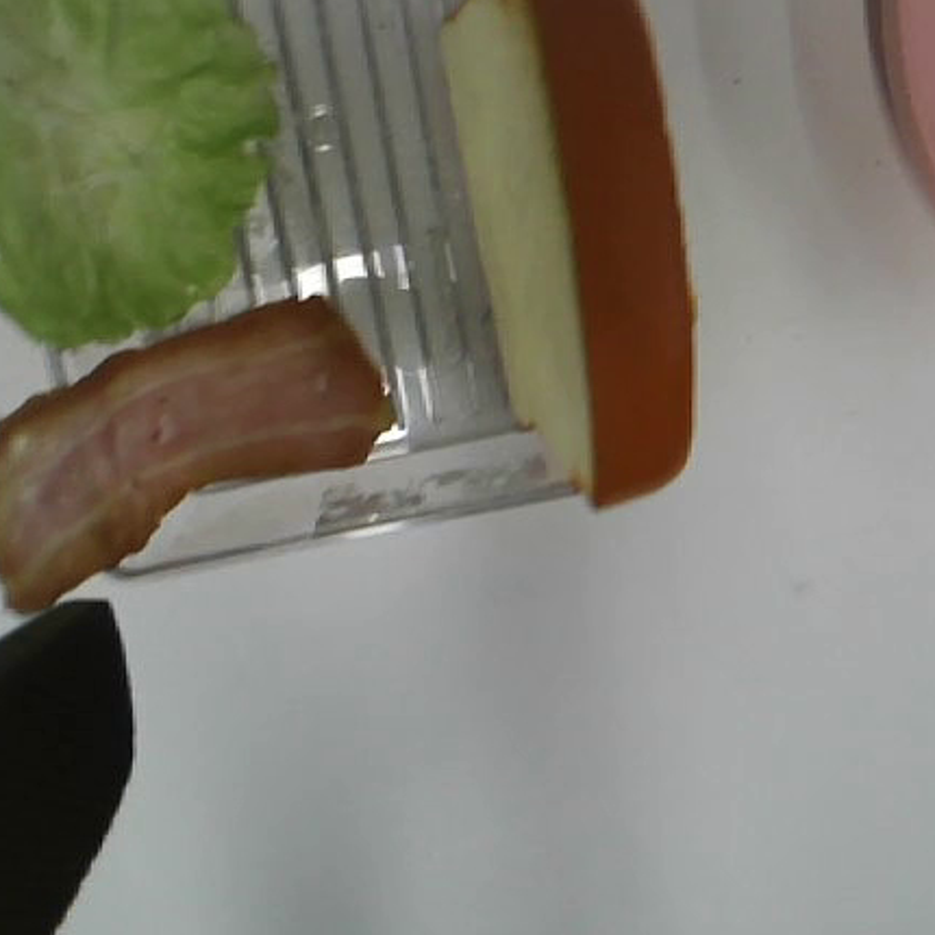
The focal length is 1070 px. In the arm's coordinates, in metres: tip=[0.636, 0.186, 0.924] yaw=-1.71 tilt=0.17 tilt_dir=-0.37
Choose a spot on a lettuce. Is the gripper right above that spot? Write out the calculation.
Lettuce: at (92, 88)
Spot straight below the gripper: (520, 381)
Error right in the image ≈ -0.109 m
Error up in the image ≈ 0.073 m
Image right, in the arm's axes = (cos(yaw), sin(yaw)) = (cos(-1.71), sin(-1.71)) = (-0.139, -0.990)
Image up, in the arm's axes = (-sin(yaw), cos(yaw)) = (0.990, -0.139)
Move = error right × image right + error up × image up = -0.109 × (-0.139, -0.990) + 0.073 × (0.990, -0.139) = (0.087, 0.098) m
New position = tip + move = (0.636, 0.186) + (0.087, 0.098) = (0.723, 0.284) m
Length of the move = √(0.087² + 0.098²) = 0.131 m
Lined up (within 0.02 m)? 0.131 ≥ 0.02, so no
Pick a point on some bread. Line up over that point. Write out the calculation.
Bread: at (546, 44)
Spot straight below the gripper: (520, 381)
Error right in the image ≈ 0.000 m
Error up in the image ≈ 0.076 m
Image right, in the arm's axes = (cos(yaw), sin(yaw)) = (cos(-1.71), sin(-1.71)) = (-0.139, -0.990)
Image up, in the arm's axes = (-sin(yaw), cos(yaw)) = (0.990, -0.139)
Move = error right × image right + error up × image up = 0.000 × (-0.139, -0.990) + 0.076 × (0.990, -0.139) = (0.075, -0.011) m
New position = tip + move = (0.636, 0.186) + (0.075, -0.011) = (0.711, 0.175) m
Length of the move = √(0.075² + (-0.011)²) = 0.076 m
Lined up already (within 0.02 m)? 0.076 ≥ 0.02, so no
